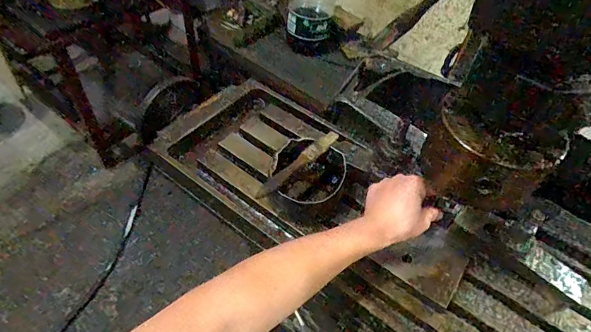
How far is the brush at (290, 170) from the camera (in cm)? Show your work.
Edges: (255, 196), (337, 134)
Actual span across the line of sight ≈ 14.1 cm
Span in the image = √((337 − 255)² + (196 − 134)²) = 103 px
Focal length ≈ 380 px
Depth = focal length × actual span ÷ span in the image = 380 × 14.1 ÷ 103 = 52.0 cm
